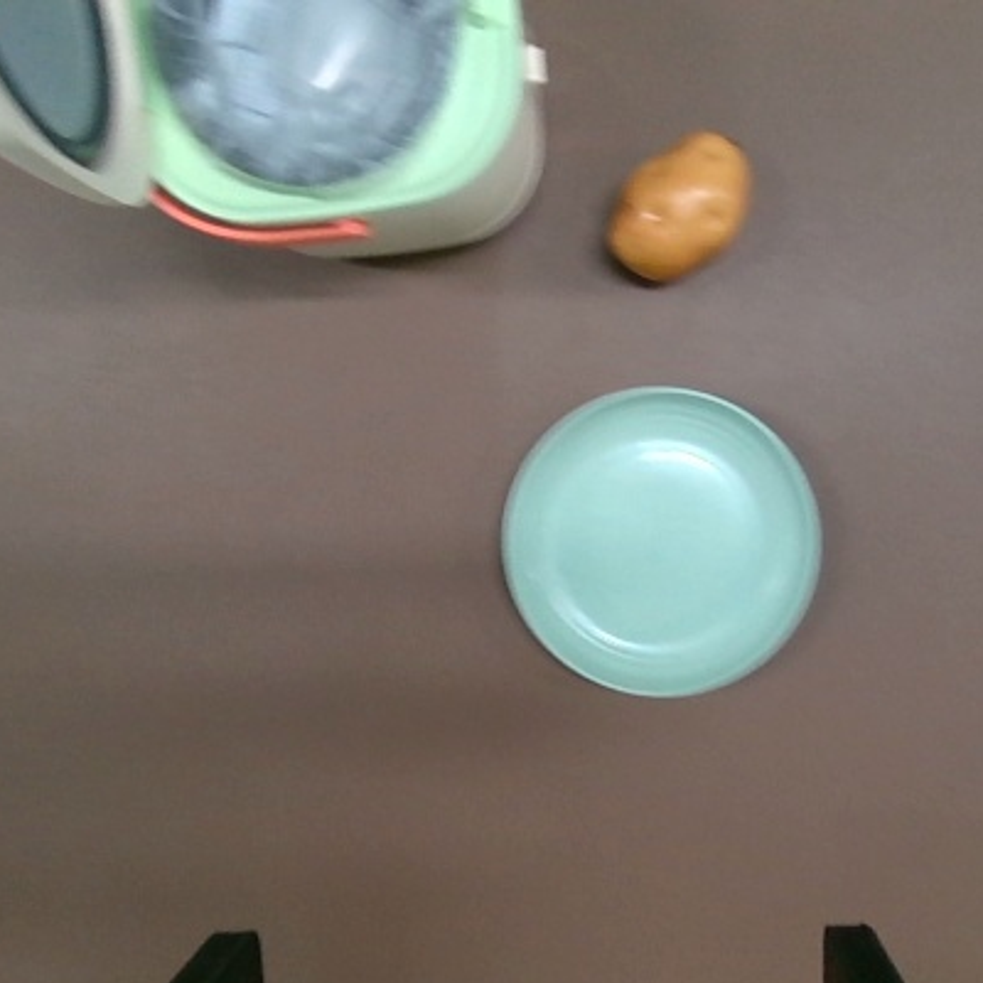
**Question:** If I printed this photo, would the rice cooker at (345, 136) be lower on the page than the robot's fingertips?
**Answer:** No.

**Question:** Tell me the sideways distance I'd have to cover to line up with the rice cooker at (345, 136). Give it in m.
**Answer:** Left by 0.115 meters.

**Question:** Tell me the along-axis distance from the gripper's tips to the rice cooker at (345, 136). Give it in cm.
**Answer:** ~30.7 centimeters.

